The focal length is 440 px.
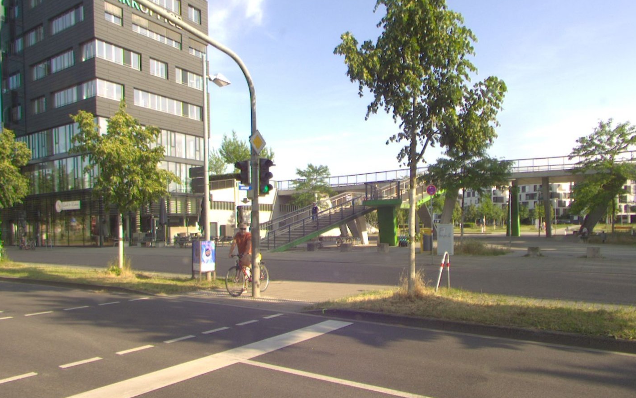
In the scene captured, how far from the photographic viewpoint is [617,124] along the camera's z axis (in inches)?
1310

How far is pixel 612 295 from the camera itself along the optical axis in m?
10.8

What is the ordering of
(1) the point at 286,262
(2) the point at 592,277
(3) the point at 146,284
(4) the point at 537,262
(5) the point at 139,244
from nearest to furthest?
(3) the point at 146,284, (2) the point at 592,277, (4) the point at 537,262, (1) the point at 286,262, (5) the point at 139,244

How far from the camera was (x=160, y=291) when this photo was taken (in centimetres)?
1097

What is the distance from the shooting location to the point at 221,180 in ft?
179

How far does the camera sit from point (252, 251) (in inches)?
437

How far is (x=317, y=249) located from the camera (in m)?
27.4

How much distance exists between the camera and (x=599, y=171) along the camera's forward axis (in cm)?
3859

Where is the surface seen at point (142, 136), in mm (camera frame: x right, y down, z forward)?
(-5800, -1975, 14859)

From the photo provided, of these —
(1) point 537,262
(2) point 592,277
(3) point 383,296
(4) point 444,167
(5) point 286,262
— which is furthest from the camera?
(4) point 444,167

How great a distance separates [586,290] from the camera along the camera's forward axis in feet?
37.8

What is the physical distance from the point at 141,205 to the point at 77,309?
489 centimetres

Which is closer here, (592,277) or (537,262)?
(592,277)

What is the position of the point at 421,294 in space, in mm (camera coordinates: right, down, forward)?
(2033, 1794, 8507)

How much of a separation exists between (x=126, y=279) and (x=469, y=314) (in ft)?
33.2

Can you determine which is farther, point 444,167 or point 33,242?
point 33,242

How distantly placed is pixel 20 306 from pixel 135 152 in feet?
18.2

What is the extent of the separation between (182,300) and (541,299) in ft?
27.3

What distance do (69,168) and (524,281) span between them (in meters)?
41.3

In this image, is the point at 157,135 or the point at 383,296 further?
the point at 157,135

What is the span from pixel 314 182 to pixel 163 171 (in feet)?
113

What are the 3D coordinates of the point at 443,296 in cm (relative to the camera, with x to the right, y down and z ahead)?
(271, 202, 934)

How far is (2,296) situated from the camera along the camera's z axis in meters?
10.6
